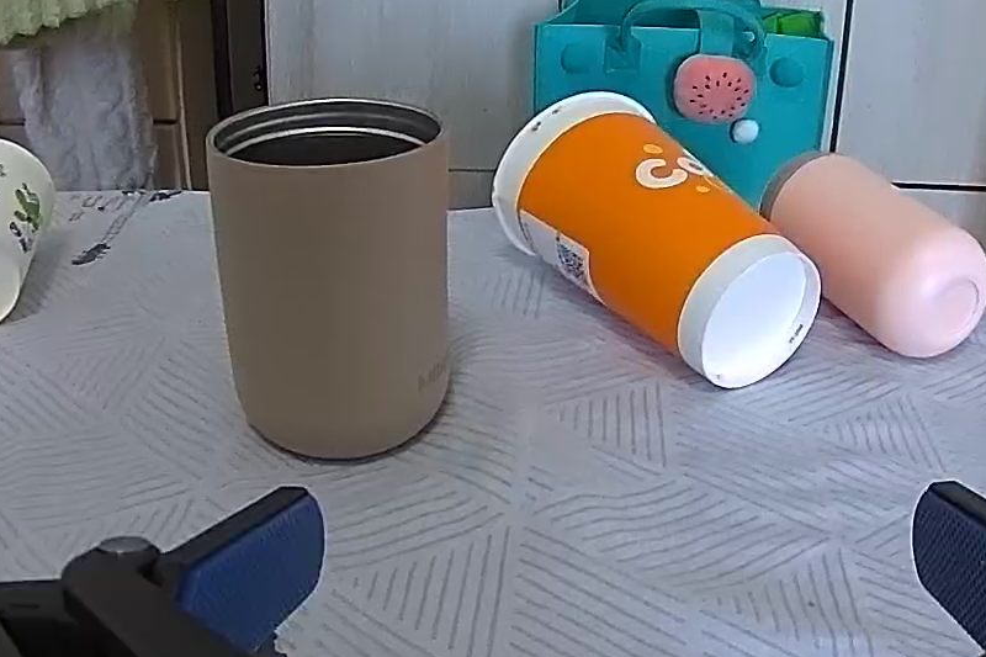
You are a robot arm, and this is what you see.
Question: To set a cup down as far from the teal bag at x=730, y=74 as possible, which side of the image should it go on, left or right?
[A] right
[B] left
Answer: [B]

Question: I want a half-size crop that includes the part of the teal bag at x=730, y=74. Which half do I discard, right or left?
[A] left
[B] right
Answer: [A]

